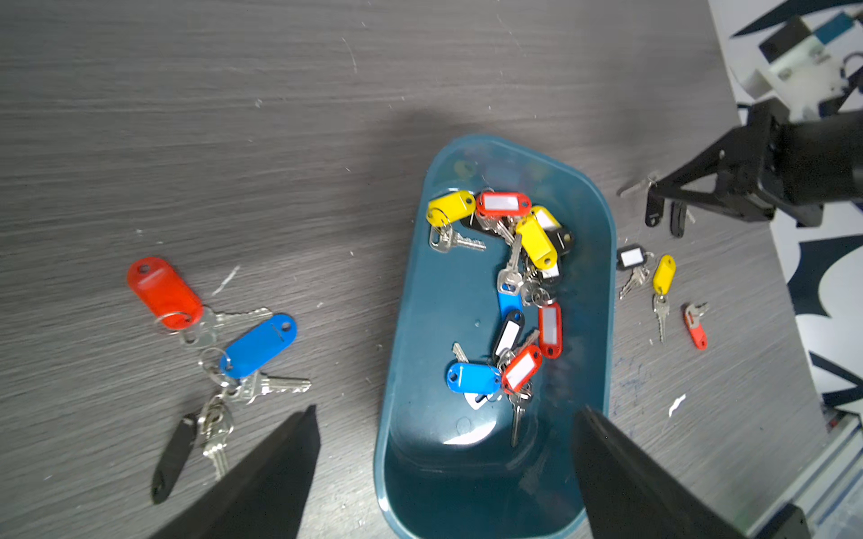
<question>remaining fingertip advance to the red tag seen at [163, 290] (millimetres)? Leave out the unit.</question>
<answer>96</answer>
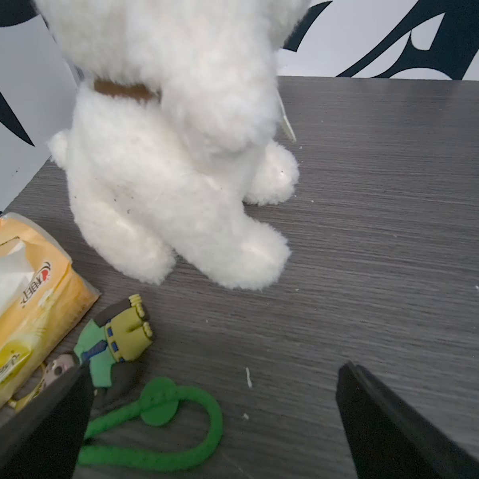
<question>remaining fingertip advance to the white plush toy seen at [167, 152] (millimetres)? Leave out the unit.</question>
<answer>69</answer>
